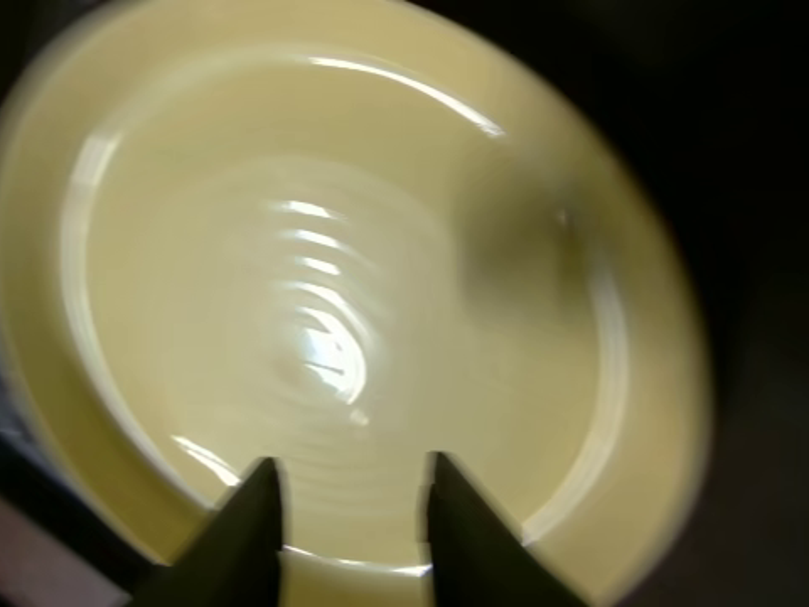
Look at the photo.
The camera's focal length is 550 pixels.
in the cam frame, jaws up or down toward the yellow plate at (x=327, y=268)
Up.
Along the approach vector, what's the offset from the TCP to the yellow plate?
6.2 cm.
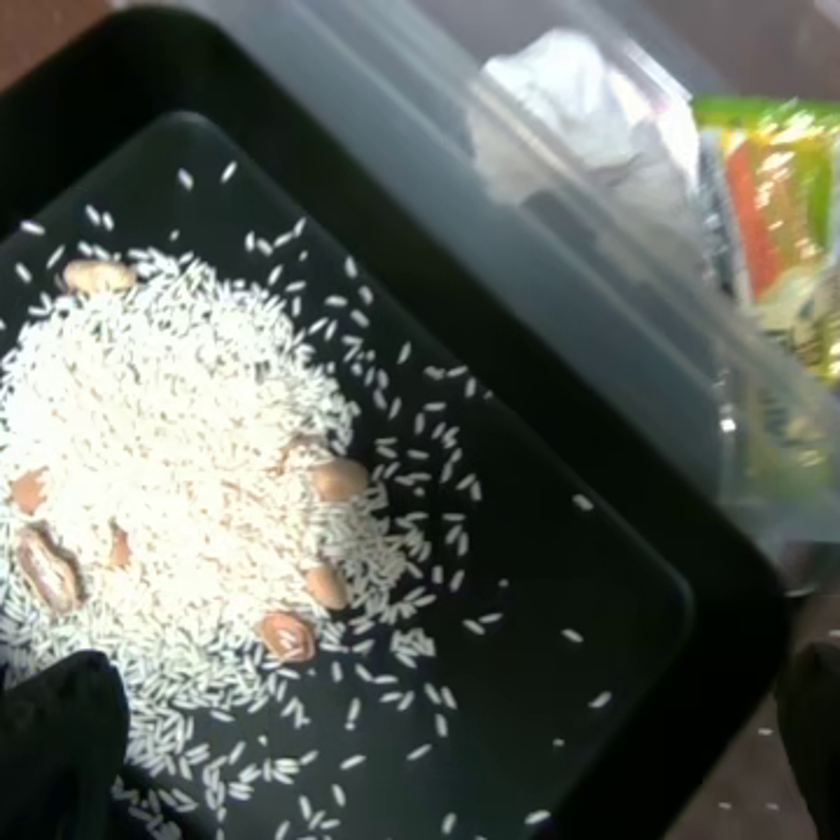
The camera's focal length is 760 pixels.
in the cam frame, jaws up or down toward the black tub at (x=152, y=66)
Up.
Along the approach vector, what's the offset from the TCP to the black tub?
18.5 cm.
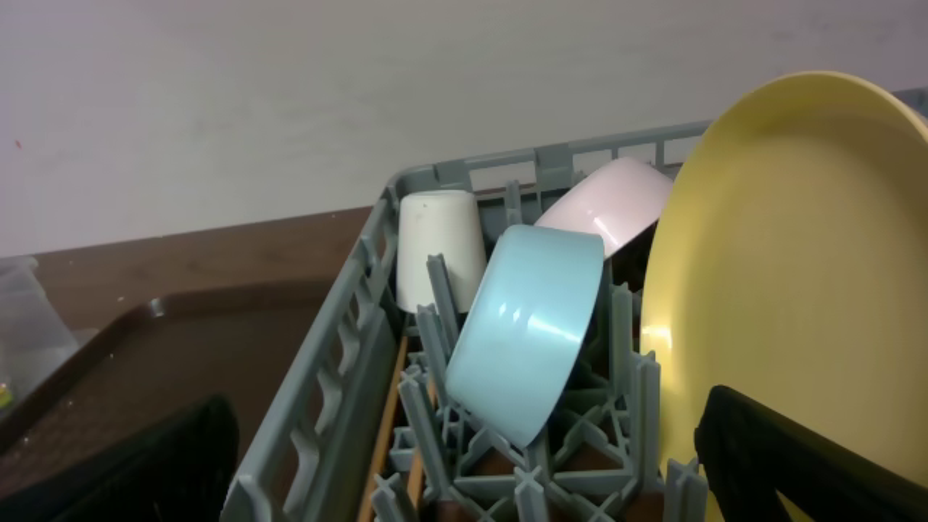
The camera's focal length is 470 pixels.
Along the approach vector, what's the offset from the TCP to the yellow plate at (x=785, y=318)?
9.3 cm.
